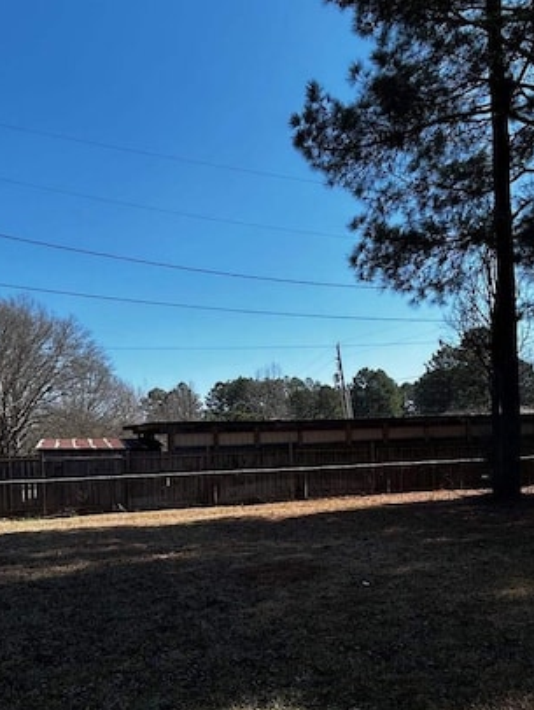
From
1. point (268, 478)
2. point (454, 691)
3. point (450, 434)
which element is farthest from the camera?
point (450, 434)

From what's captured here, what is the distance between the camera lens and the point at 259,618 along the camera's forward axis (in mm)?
4091

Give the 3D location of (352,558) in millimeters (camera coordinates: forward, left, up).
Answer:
(6294, -880, -2106)

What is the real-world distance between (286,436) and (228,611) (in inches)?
562

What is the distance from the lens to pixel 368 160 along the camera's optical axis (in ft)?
36.0

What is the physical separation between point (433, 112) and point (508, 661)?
9.21 meters

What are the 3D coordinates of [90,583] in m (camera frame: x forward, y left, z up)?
(5.43, 1.58, -2.05)

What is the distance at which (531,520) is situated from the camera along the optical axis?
8.62 meters

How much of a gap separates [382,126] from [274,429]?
9.62 m

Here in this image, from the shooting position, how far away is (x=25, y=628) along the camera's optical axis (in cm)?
392

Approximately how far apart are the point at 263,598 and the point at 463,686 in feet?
6.85

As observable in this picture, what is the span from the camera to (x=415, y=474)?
54.8 ft

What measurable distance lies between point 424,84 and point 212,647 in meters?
9.24

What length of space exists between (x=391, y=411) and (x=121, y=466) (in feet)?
115

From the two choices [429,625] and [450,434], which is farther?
[450,434]

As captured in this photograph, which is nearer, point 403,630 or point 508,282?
point 403,630

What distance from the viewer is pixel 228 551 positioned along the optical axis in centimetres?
715

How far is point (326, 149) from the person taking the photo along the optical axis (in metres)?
11.0

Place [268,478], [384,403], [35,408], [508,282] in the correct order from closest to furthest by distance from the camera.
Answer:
[508,282], [268,478], [35,408], [384,403]

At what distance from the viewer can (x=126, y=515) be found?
13257 mm

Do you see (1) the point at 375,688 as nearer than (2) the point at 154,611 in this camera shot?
Yes

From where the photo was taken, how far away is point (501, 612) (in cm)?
399

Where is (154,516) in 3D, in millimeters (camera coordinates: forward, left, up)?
(12398, 2227, -3284)
